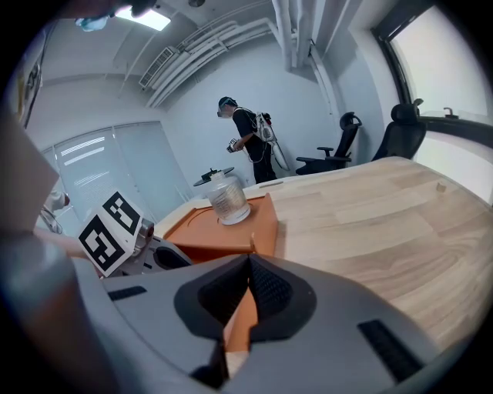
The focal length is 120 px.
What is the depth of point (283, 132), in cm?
167.7
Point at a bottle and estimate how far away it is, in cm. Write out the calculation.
Pixel: (226, 197)
Endpoints: (212, 205), (242, 189)
Size in the image = √((242 - 212)² + (205 - 189)²) = 34 px
Real size ≈ 6.1 cm
Distance = focal length × real size / size in the image = 120 × 6.1 / 34 = 21.5 cm
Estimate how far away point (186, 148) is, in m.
2.21
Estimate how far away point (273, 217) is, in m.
0.24
